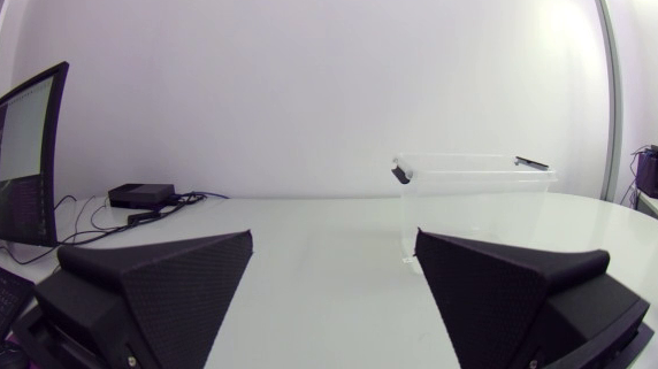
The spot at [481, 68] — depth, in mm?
I'd estimate 696 mm.

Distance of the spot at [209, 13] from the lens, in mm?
Maybe 649 mm.

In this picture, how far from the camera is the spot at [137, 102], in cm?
About 72.5 cm.

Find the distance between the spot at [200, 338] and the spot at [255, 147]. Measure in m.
It's about 0.752 m.

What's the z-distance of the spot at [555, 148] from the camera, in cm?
That's 77.0 cm.

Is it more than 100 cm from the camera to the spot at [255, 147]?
no

